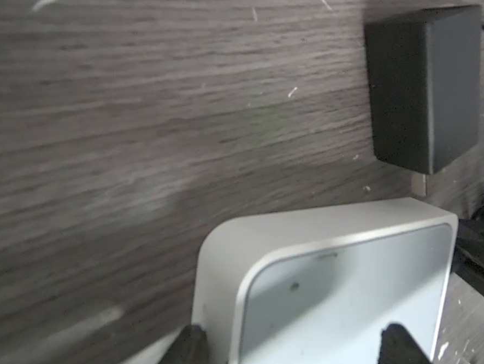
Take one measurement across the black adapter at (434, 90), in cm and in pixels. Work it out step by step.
Real span ~ 4.0 cm
Edge pixels: (369, 96), (479, 87)
Span in pixels = sqrt((479 - 369)**2 + (96 - 87)**2) = 110 px
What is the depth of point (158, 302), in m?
0.099
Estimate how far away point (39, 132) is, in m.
0.076
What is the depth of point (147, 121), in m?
0.089
